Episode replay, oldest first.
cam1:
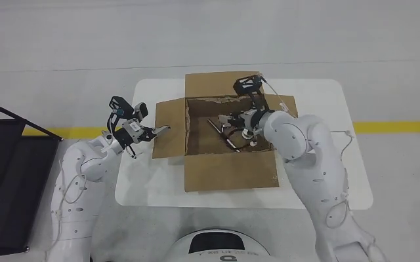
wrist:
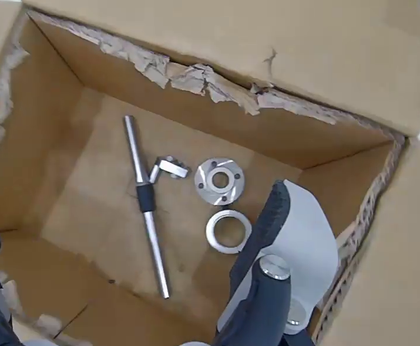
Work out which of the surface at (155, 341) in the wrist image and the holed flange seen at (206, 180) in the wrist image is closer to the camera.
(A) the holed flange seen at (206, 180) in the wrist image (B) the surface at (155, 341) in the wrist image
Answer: (B) the surface at (155, 341) in the wrist image
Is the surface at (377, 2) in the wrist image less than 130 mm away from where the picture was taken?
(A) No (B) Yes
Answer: (A) No
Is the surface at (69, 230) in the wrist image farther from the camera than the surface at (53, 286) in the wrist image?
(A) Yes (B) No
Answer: (A) Yes
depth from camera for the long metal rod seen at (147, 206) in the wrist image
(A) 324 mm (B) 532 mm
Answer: (A) 324 mm
